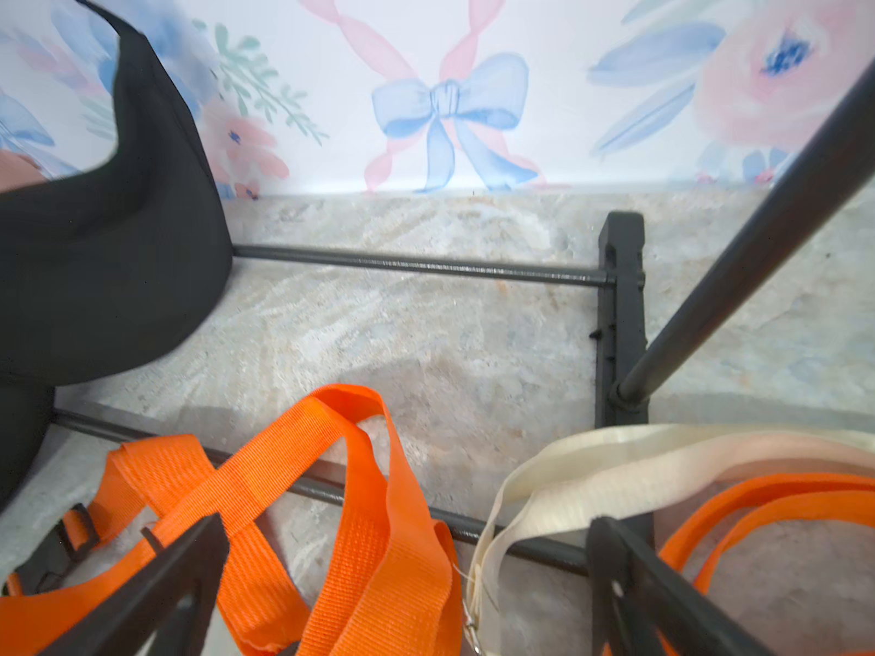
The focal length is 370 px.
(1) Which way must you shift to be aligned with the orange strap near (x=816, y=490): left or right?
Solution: right
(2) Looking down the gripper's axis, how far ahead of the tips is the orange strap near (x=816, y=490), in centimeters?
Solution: 8.1 cm
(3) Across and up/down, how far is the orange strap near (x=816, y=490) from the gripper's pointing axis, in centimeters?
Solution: right: 21.8 cm, then down: 7.4 cm
